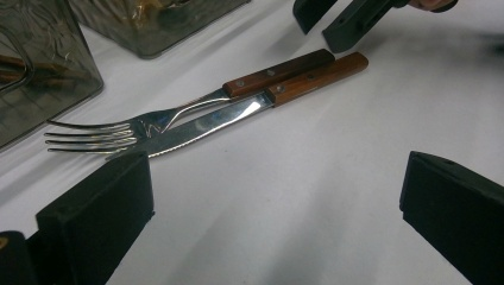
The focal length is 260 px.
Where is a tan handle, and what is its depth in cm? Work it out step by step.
Location: (351, 64)
Opposite edges: (314, 69), (322, 87)
Size in the image = sqrt((322 - 314)^2 + (87 - 69)^2) = 20 px
True size: about 1.5 cm
Distance = focal length * true size / size in the image = 260 * 1.5 / 20 = 19.5 cm
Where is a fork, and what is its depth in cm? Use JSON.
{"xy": [106, 139], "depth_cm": 15.3}
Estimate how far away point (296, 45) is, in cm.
23.6
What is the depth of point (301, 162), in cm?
15.9
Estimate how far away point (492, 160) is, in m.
0.175
